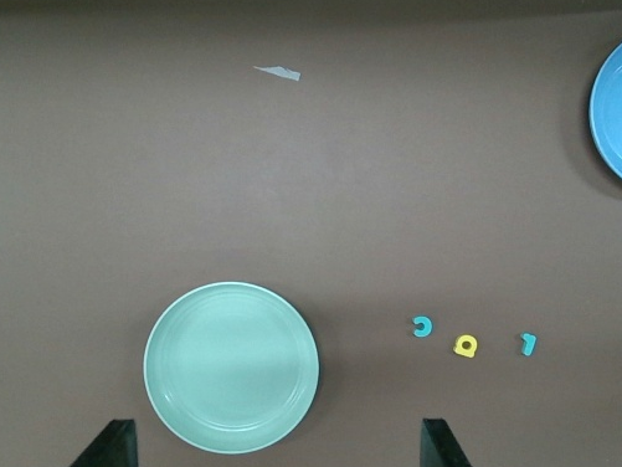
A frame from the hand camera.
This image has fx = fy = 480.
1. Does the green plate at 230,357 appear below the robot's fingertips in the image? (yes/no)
no
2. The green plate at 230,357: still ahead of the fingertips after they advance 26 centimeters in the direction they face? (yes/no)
yes
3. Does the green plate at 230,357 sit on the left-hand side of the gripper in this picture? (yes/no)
yes
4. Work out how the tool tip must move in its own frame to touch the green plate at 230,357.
left: 8.4 centimeters, down: 10.1 centimeters, forward: 39.3 centimeters
